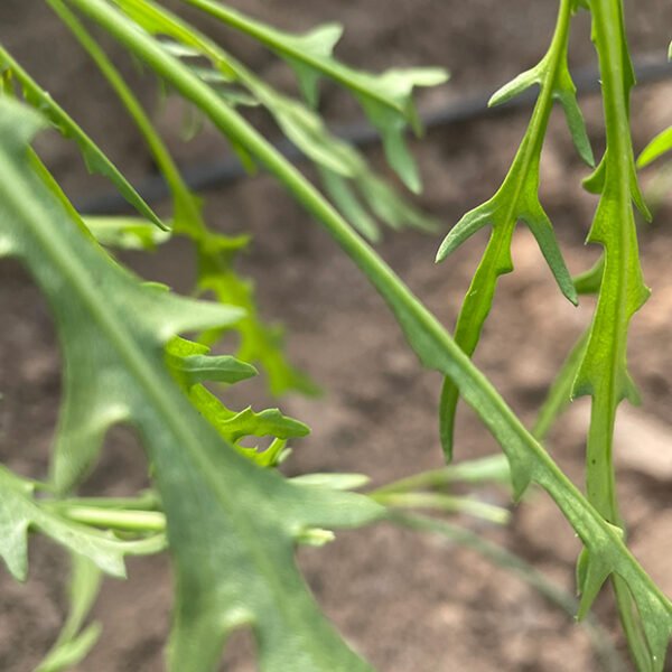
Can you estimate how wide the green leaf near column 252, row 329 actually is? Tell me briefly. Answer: In reality, the green leaf near column 252, row 329 is 2.2 cm wide.
